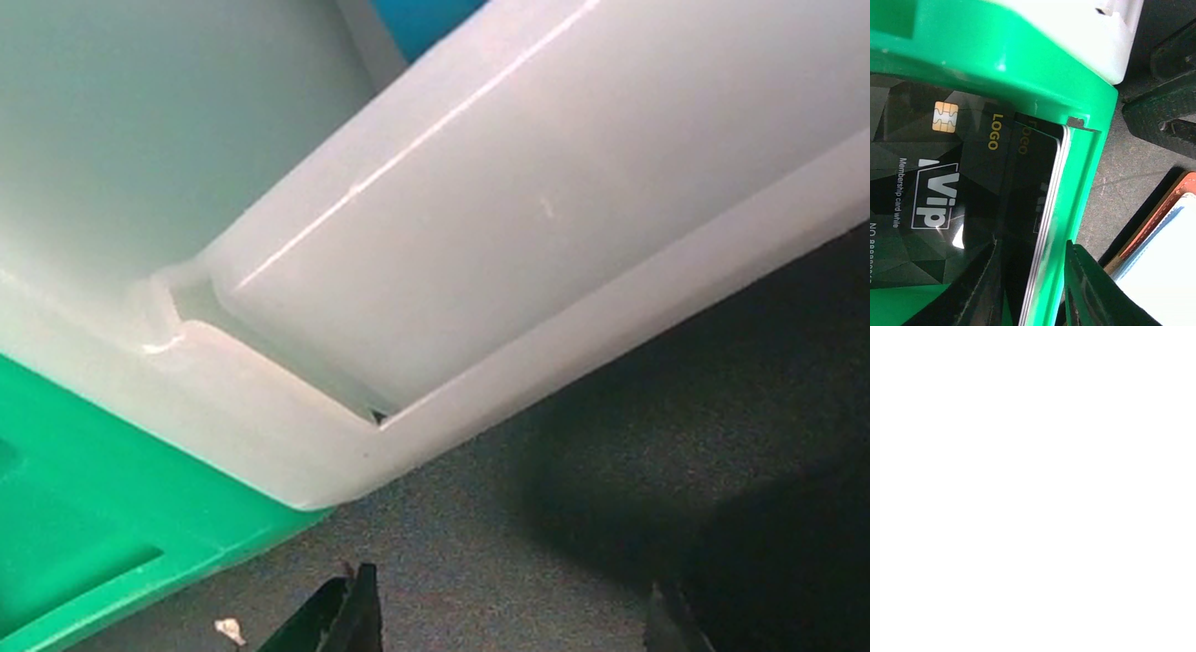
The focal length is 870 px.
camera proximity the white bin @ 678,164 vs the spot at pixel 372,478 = white bin @ 678,164
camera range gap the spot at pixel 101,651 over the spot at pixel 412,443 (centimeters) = 8.9
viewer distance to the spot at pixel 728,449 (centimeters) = 9.1
